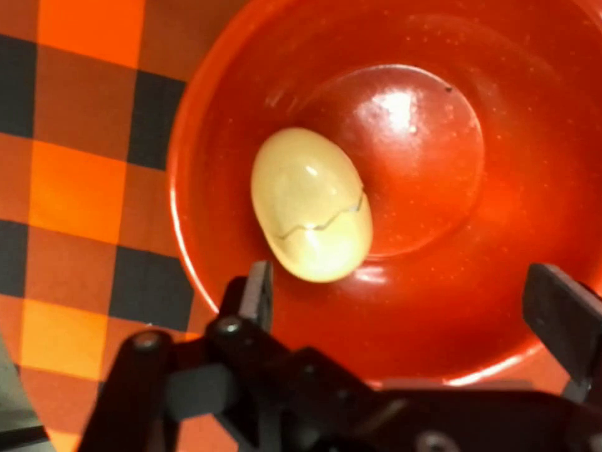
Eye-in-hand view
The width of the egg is 0.043m.
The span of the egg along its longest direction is 0.062m.
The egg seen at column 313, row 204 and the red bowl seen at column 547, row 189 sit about 0.099m from each other.
